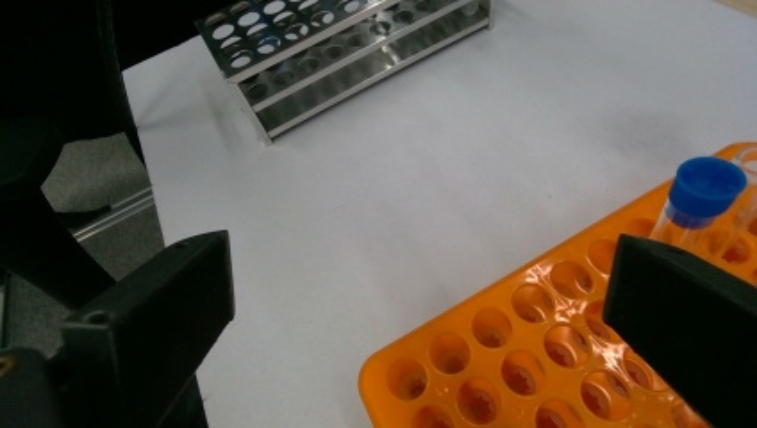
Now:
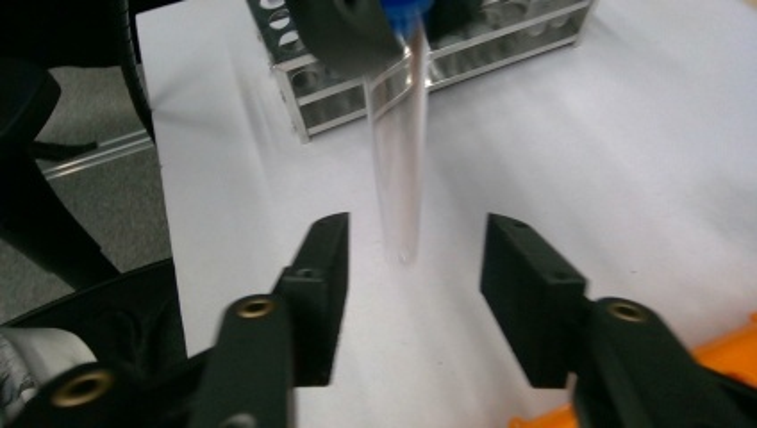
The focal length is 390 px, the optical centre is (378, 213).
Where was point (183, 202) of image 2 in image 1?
[172, 209]
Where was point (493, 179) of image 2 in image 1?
[428, 145]
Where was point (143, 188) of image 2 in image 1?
[156, 239]
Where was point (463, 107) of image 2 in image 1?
[399, 94]
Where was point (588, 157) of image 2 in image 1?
[507, 114]
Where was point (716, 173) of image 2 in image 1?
[616, 107]
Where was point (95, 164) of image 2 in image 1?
[110, 225]
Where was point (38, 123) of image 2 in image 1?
[48, 165]
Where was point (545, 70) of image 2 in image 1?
[466, 52]
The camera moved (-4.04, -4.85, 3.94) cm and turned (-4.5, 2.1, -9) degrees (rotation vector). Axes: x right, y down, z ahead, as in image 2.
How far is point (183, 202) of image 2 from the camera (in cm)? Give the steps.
Same point in image 1: (172, 209)
Lens distortion: small
Corrected for the turn = (172, 209) rotated by (4.5, -2.1, 9) degrees = (158, 144)
Disparity in y = 144 - 202 = -58 px
Pixels from centre = 144 - 213 = -69 px
Depth = (focal length * move down - pixels from centre * move ahead) / disparity = (390 * (-4.85) - (-69) * 3.94) / (-58) = (-1891.5 - (-271.86)) / (-58) = -1619.64 / (-58) = 27.9 cm
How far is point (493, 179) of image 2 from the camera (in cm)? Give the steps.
Same point in image 1: (428, 145)
Lens distortion: small
Corrected for the turn = (428, 145) rotated by (4.5, -2.1, 9) degrees = (427, 121)
Disparity in x = 427 - 493 = -66 px
Pixels from centre = 427 - 378 = 49 px
Depth = (focal length * move right - pixels from centre * move ahead) / disparity = (390 * (-4.04) - 49 * 3.94) / (-66) = (-1575.6 - 193.06) / (-66) = -1768.66 / (-66) = 26.8 cm
